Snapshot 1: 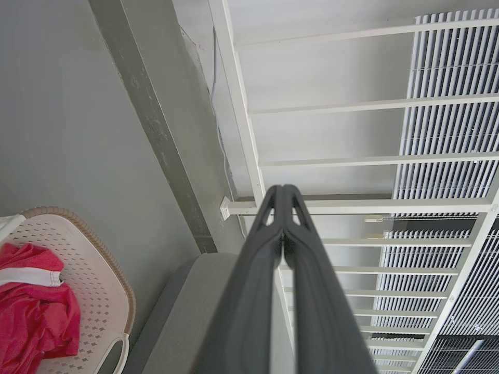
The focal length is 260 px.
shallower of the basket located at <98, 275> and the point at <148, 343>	the basket located at <98, 275>
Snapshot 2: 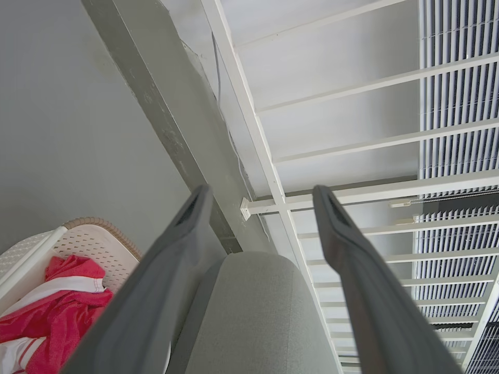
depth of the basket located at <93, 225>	362 millimetres
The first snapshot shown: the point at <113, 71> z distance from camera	612 millimetres
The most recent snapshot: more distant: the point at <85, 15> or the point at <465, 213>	the point at <465, 213>
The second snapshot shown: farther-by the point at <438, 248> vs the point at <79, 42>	526 millimetres
